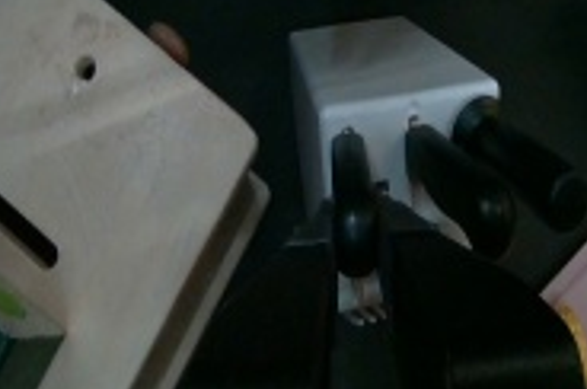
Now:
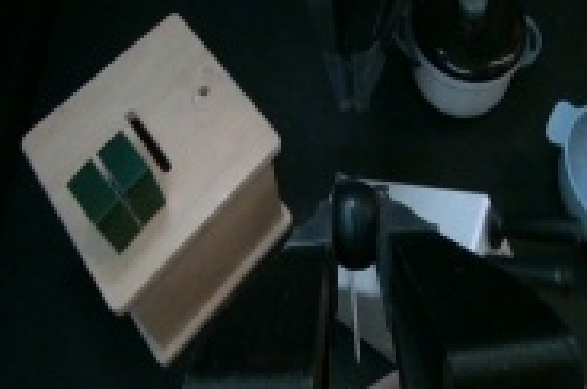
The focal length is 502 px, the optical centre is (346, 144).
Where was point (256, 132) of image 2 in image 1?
[212, 131]
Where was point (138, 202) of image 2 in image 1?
out of view
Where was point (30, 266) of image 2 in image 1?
out of view
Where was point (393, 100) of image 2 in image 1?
out of view
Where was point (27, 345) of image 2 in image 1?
out of view
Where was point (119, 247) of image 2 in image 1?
out of view
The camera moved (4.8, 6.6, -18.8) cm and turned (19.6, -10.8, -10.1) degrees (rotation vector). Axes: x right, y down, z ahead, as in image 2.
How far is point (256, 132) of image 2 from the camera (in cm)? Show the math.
In image 1: (212, 131)
Lens distortion: small
With the camera's turn undone = (212, 131) rotated by (-19.6, 10.8, 10.1) degrees = (295, 290)
Disparity in y = 290 - 132 = 158 px
Pixels from centre = 290 - 144 = 146 px
Depth = (focal length × move down - pixels from centre × move ahead) / disparity = (502 × 6.6 - 146 × (-18.8)) / 158 = (3313.2 - (-2744.8)) / 158 = 6058 / 158 = 38.3 cm
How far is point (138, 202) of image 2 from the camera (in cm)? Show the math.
In image 1: out of view, so can't triangulate
Depth by eye ≈ 33.9 cm
